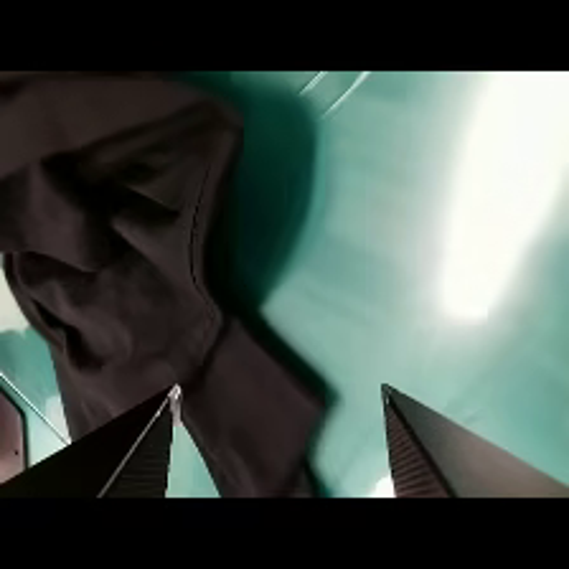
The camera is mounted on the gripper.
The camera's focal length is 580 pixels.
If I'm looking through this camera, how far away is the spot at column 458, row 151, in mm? 186 mm
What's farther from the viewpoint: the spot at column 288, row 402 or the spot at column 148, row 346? the spot at column 148, row 346
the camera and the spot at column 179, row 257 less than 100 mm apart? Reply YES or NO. NO
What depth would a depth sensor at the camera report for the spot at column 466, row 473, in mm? 108 mm
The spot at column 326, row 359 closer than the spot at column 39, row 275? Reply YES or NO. YES
